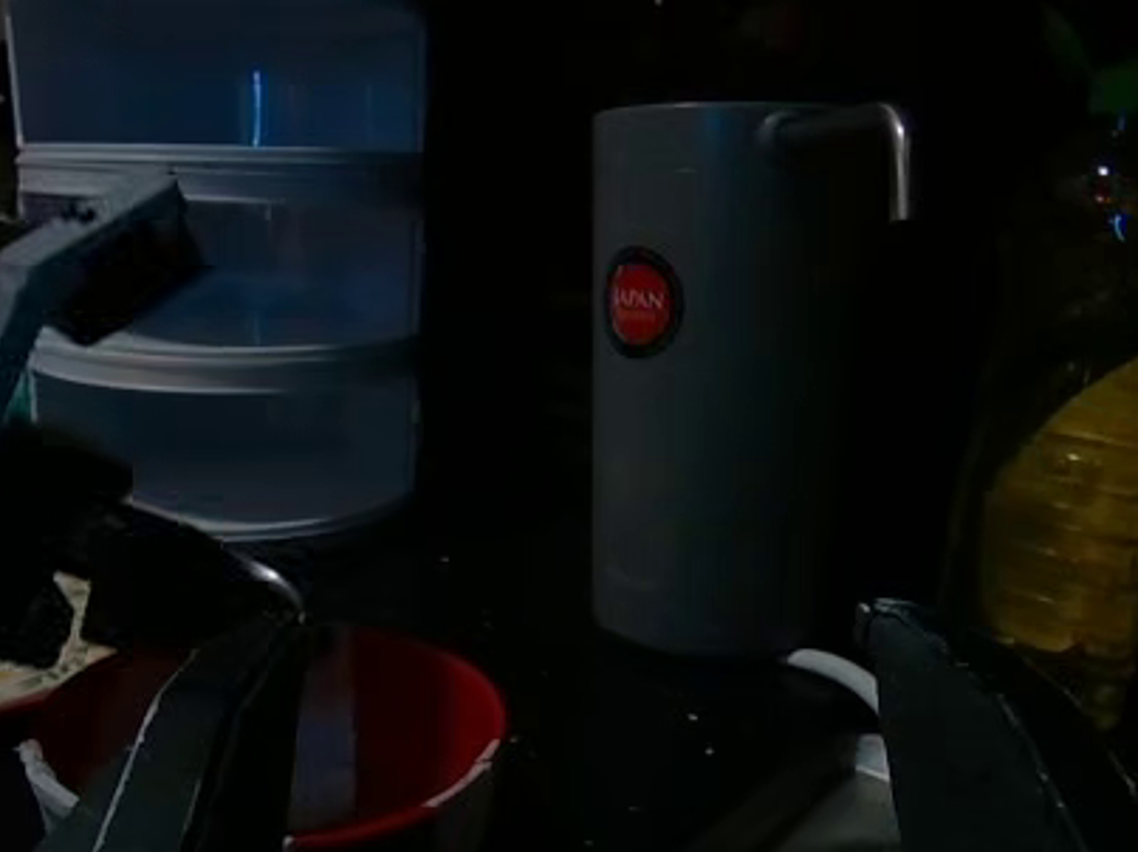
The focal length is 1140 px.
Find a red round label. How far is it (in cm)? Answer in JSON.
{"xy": [642, 286], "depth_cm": 48.1}
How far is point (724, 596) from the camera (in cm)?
50.0
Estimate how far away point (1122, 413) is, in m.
0.441
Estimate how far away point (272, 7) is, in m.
0.590
